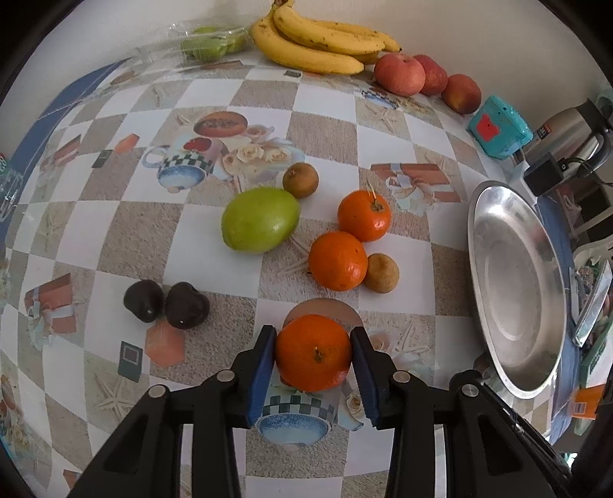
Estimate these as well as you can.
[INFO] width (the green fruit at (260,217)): 4.5 cm.
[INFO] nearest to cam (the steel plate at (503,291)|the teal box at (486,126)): The steel plate.
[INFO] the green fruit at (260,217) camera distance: 12.5 cm.
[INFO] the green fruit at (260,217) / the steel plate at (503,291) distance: 24.4 cm.
